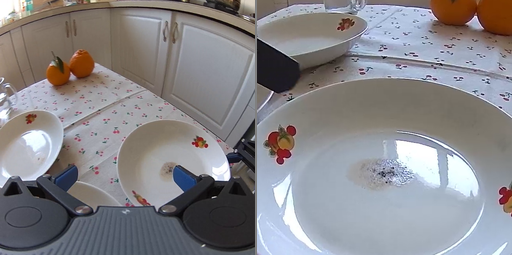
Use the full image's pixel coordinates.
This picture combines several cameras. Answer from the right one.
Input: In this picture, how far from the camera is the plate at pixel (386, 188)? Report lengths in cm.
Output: The camera is 18.7 centimetres from the plate at pixel (386, 188).
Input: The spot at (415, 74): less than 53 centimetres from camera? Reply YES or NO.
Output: YES
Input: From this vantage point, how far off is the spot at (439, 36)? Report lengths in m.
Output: Roughly 0.452 metres.
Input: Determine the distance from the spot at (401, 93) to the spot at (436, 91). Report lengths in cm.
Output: Around 2.7 centimetres, point to point.
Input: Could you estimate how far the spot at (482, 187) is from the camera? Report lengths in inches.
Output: Its depth is about 7.2 inches.
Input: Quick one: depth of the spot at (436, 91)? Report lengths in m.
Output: Looks like 0.237 metres.
